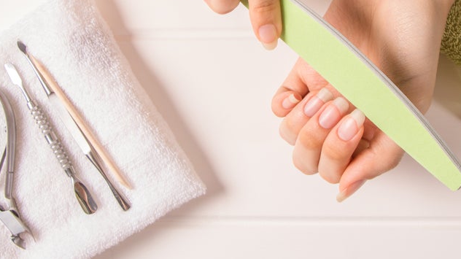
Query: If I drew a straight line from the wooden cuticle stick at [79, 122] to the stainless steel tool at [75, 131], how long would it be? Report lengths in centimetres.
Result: Around 0.6cm, point to point.
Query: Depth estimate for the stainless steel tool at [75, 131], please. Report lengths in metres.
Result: Maybe 0.438m.
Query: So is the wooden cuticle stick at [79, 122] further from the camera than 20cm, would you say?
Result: Yes
